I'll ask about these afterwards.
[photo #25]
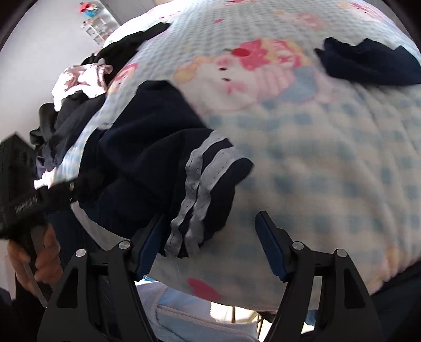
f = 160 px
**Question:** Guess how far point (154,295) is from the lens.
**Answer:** ~22.7 cm

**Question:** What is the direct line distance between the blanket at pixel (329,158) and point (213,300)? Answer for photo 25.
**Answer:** ~16.2 cm

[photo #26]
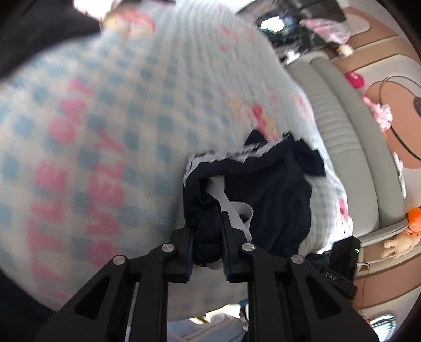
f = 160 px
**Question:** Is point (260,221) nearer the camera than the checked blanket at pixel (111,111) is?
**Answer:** no

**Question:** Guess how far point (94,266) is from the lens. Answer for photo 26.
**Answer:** ~6.9 cm

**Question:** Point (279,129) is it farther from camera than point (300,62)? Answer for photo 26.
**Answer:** no

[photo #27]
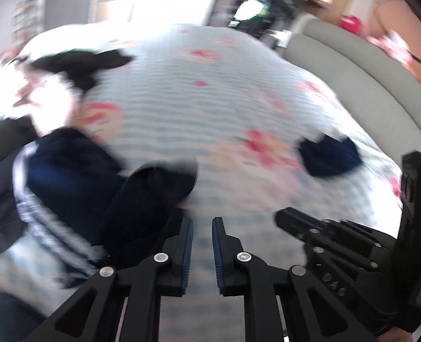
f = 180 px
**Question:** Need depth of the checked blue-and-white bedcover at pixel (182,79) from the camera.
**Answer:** ~45.7 cm

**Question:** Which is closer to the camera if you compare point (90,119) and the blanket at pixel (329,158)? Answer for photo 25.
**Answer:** the blanket at pixel (329,158)

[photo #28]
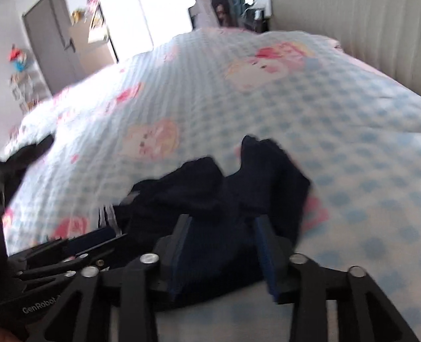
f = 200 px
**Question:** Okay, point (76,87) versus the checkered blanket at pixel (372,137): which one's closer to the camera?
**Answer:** the checkered blanket at pixel (372,137)

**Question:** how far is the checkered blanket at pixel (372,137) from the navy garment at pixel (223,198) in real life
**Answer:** ~17.7 cm

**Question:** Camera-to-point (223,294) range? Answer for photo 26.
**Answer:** ~14.0 cm

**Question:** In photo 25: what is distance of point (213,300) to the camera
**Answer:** ~11.9 cm

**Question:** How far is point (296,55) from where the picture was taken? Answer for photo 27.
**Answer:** ~100.9 cm

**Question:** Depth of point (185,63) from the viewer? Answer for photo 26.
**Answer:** ~19.9 cm

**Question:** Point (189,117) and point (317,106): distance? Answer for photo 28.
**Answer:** ~24.4 cm

